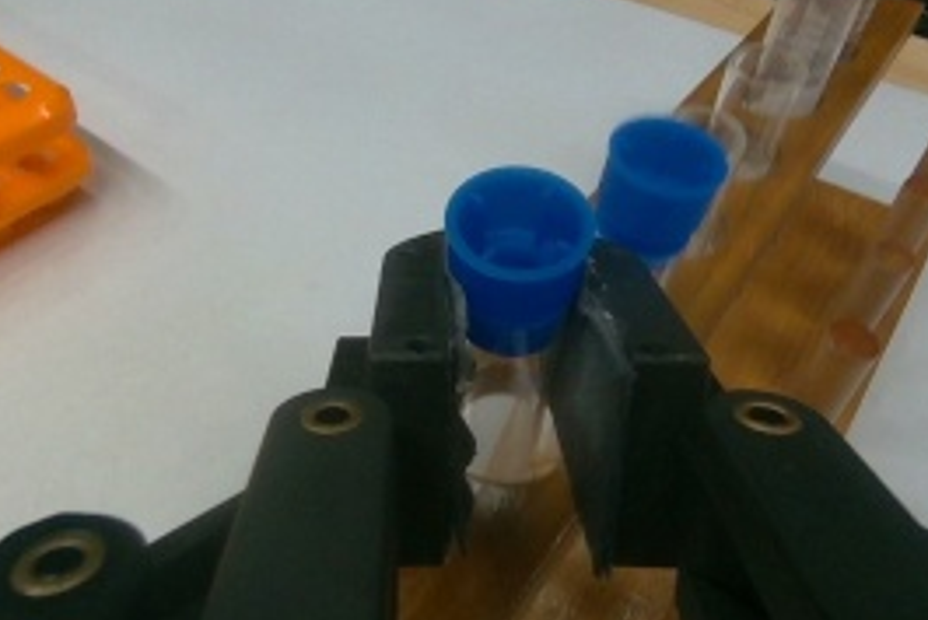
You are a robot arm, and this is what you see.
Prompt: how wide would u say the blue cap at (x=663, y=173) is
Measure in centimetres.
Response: It measures about 1.2 cm.

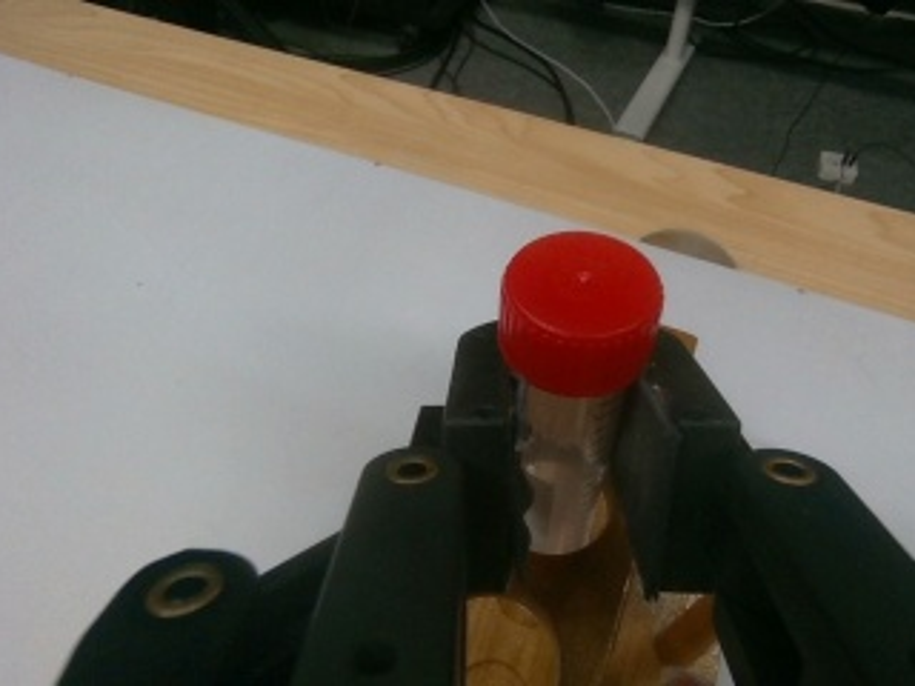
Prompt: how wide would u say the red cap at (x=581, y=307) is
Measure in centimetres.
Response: It measures about 1.7 cm.

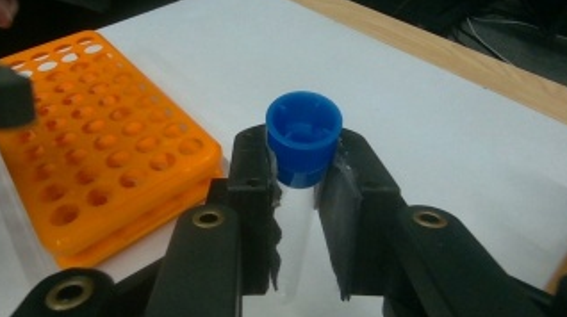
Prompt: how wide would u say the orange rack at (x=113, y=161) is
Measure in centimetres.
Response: It measures about 12.2 cm.

